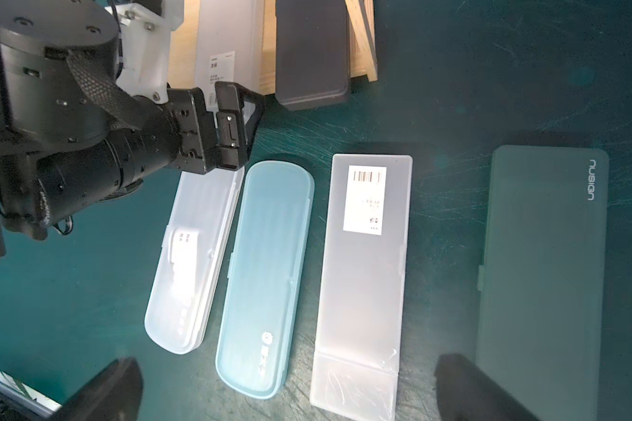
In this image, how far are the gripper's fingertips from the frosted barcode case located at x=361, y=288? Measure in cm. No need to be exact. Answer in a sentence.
The frosted barcode case located at x=361, y=288 is located 20 cm from the end effector's fingertips.
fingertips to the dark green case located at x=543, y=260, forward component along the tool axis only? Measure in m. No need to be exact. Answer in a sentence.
Projected onto the approach axis, the distance from the fingertips to the dark green case located at x=543, y=260 comes to 0.13 m.
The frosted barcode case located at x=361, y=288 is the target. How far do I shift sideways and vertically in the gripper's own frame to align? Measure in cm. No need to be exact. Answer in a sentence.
In the gripper's own frame, pointing the fingers straight at the frosted barcode case located at x=361, y=288 calls for a shift of 7 cm right and 10 cm down.
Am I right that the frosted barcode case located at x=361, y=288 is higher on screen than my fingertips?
Yes.
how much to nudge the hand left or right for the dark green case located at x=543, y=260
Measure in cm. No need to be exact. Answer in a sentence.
To line the gripper up with the dark green case located at x=543, y=260, it needs to move 19 cm right.
